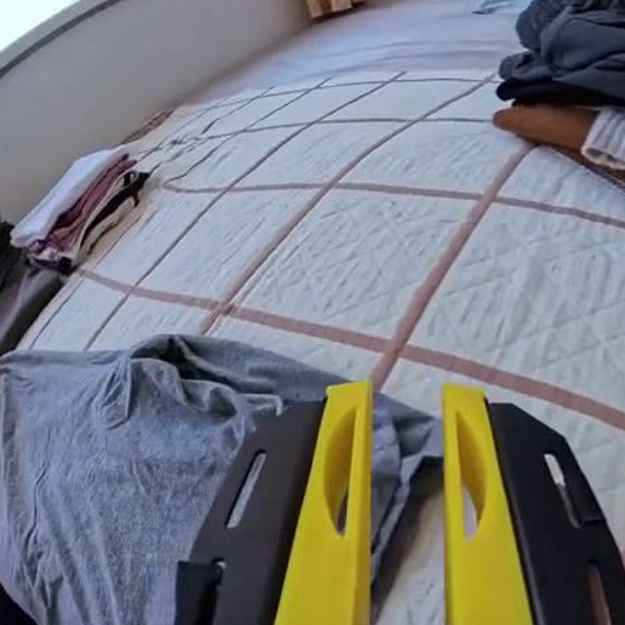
**Range to the point at (136, 397)? Roughly is fine. Tell me briefly.**
Its depth is about 334 millimetres.

**Can you tell if the point at (380, 514) is closer to the camera than the point at (96, 587)?**
yes

**Quick check: how far is the point at (136, 397) from the point at (136, 306)? Roughly is fine. Tell me briefly.**
Roughly 190 millimetres in a straight line.

